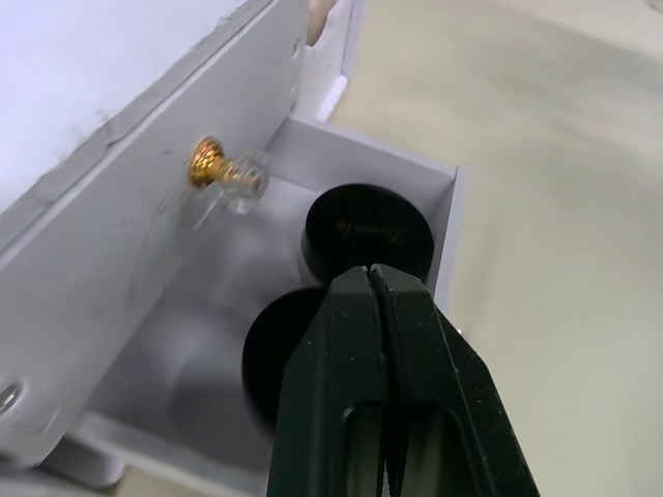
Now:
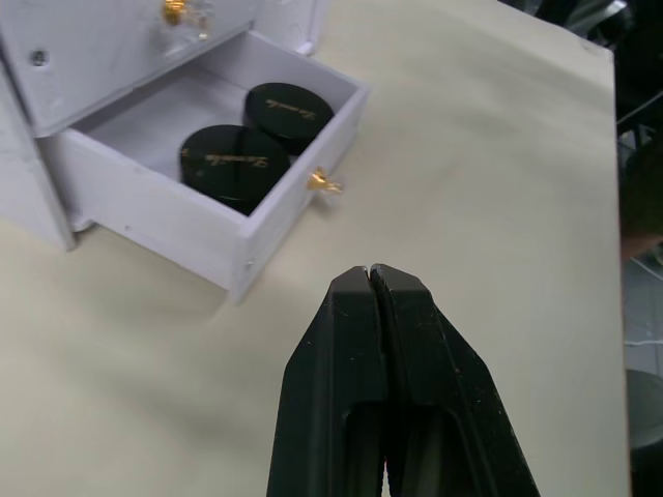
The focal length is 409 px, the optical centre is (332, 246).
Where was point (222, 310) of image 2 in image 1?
out of view
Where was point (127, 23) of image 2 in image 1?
[140, 228]
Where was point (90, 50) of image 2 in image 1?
[89, 310]
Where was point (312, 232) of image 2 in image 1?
hidden
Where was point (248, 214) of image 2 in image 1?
hidden
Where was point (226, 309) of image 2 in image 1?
out of view
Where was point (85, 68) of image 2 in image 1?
[85, 340]
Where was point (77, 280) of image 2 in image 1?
out of view
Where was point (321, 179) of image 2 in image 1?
hidden
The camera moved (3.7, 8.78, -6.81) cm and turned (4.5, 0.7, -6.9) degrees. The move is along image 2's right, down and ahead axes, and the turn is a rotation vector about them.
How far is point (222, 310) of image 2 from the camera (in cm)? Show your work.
In image 1: out of view, so can't triangulate
Depth by eye ≈ 20.5 cm
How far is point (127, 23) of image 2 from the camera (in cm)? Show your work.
In image 1: (140, 228)
Lens distortion: small
Corrected for the turn = (140, 228) rotated by (-4.5, -0.7, 6.9) degrees = (136, 237)
Disparity in y = 237 - 23 = 214 px
Pixels from centre = 237 - 246 = -9 px
Depth = (focal length × move down - pixels from centre × move ahead) / disparity = (409 × 8.78 - (-9) × (-6.81)) / 214 = (3591.02 - 61.29) / 214 = 3529.73 / 214 = 16.5 cm
